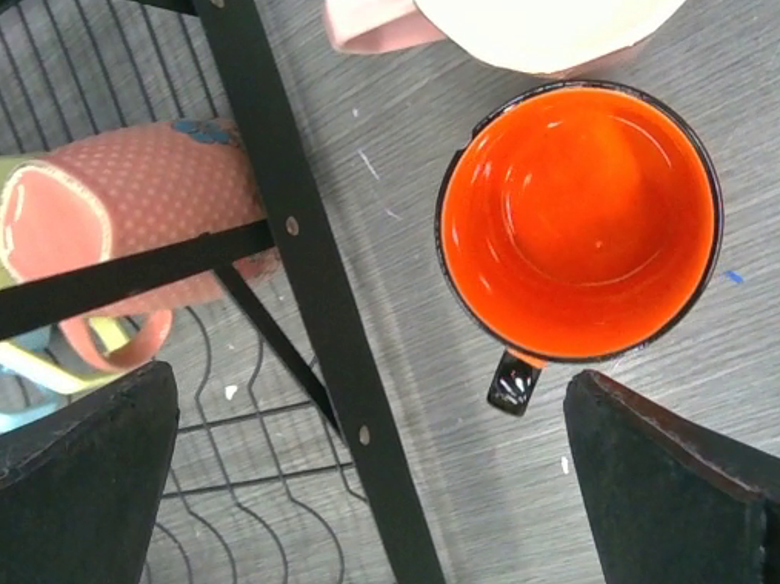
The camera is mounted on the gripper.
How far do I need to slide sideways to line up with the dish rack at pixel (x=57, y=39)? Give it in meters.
left: 0.167 m
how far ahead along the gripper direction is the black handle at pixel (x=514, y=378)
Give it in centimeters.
about 4.8 cm
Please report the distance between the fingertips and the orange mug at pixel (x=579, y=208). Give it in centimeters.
about 16.4 cm
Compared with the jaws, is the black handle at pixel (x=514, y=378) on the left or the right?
right
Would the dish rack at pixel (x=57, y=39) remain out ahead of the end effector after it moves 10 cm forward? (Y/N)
Y
